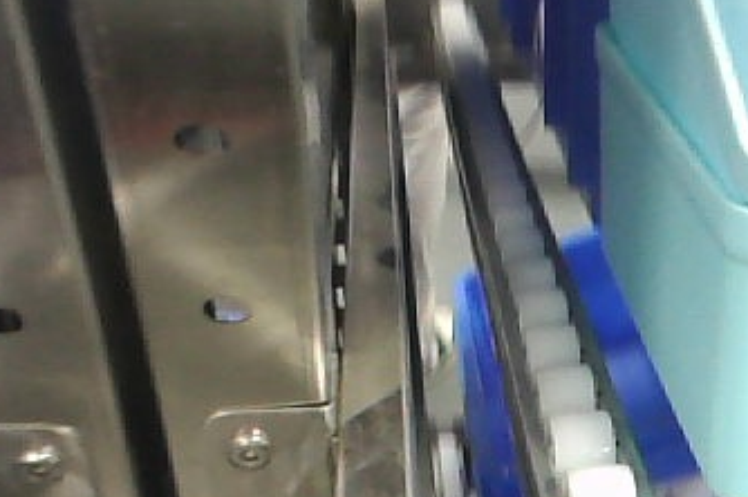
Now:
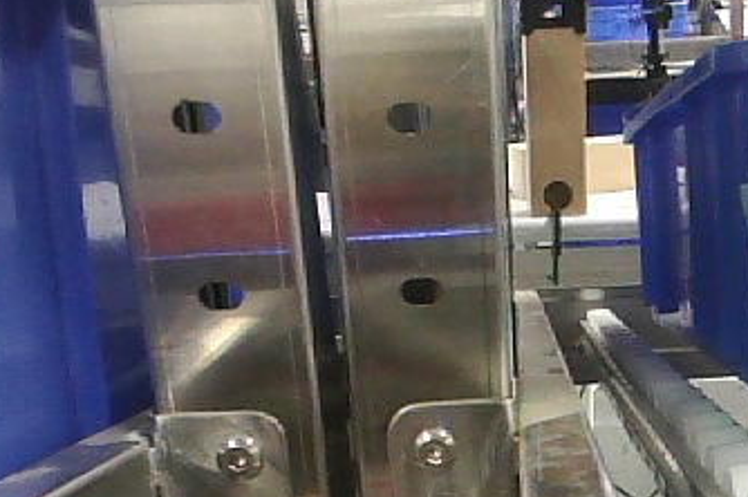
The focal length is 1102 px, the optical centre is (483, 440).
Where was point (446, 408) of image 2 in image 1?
[261, 415]
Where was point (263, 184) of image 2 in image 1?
[38, 215]
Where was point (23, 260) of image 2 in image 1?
out of view
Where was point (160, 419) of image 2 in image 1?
out of view
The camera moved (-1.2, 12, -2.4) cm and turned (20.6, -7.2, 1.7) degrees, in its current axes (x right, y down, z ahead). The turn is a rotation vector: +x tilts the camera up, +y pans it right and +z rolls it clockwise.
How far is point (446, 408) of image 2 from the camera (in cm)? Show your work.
Same point in image 1: (261, 415)
Lens distortion: small
Without the rotation = (261, 415) rotated by (-20.6, 7.2, -1.7) degrees = (400, 828)
Disparity in y = 828 − 408 = 420 px
Pixels from centre = 828 − 440 = 388 px
Depth = (focal length × move down − pixels from centre × move ahead) / disparity = (1102 × 12 − 388 × (-2.4)) / 420 = (13224 − (-931.2)) / 420 = 14155.2 / 420 = 33.7 cm
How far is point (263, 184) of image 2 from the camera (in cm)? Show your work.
Same point in image 1: (38, 215)
Lens distortion: small
Without the rotation = (38, 215) rotated by (-20.6, 7.2, -1.7) degrees = (195, 628)
Disparity in y = 628 − 184 = 444 px
Pixels from centre = 628 − 440 = 188 px
Depth = (focal length × move down − pixels from centre × move ahead) / disparity = (1102 × 12 − 188 × (-2.4)) / 444 = (13224 − (-451.2)) / 444 = 13675.2 / 444 = 30.8 cm
